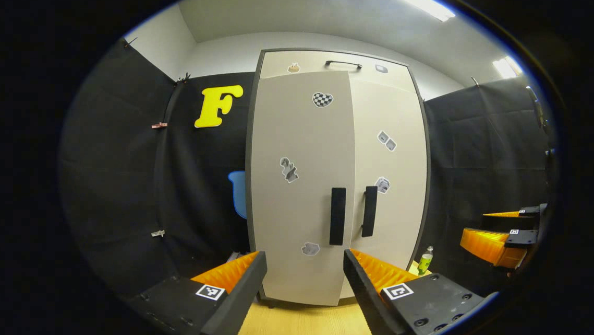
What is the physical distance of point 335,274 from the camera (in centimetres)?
33.1

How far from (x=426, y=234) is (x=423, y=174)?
788 millimetres

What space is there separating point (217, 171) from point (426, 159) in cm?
100.0

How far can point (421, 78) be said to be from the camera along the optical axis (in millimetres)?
969

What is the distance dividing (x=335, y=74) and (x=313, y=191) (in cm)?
31.0

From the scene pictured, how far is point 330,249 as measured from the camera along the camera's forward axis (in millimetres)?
338

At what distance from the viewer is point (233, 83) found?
0.965 meters

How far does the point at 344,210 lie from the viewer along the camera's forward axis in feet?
1.056

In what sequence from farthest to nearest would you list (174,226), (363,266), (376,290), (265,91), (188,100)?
(188,100) > (174,226) > (265,91) > (363,266) > (376,290)

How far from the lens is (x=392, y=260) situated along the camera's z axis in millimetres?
364

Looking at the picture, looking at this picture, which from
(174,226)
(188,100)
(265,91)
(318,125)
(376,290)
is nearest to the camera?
(376,290)

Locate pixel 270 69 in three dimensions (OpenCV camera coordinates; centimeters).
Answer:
(-9.1, -37.0, 46.4)

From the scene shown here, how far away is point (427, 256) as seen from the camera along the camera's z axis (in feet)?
1.590

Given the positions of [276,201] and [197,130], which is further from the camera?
[197,130]

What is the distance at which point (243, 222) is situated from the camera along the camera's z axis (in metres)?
0.910

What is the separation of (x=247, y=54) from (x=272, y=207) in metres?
1.346

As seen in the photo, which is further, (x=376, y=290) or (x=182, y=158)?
(x=182, y=158)

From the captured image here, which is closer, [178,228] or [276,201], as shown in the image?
[276,201]

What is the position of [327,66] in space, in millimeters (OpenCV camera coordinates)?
(100, -396, 470)

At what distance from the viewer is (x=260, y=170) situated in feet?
1.333

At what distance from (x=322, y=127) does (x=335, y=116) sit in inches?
1.55

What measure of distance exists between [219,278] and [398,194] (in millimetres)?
431

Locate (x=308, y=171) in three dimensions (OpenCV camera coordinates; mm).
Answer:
(26, 10, 359)
